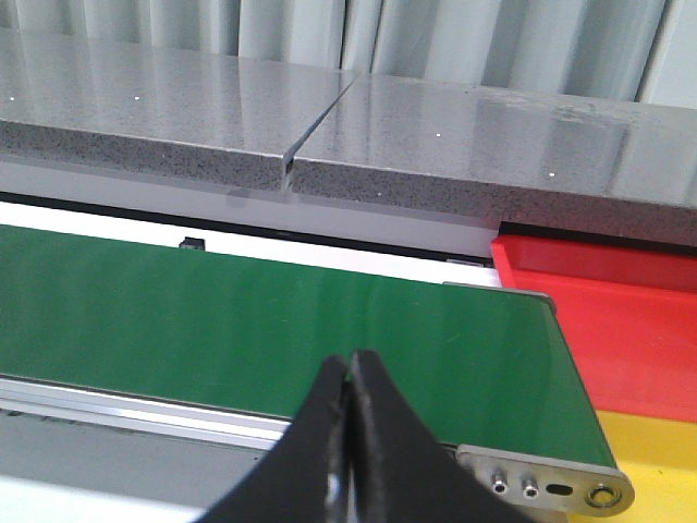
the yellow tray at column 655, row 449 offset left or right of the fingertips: Right by 188 mm
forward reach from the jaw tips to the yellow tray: 174 mm
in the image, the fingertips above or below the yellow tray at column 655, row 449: Above
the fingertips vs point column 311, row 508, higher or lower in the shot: Higher
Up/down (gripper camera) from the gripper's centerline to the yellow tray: Down
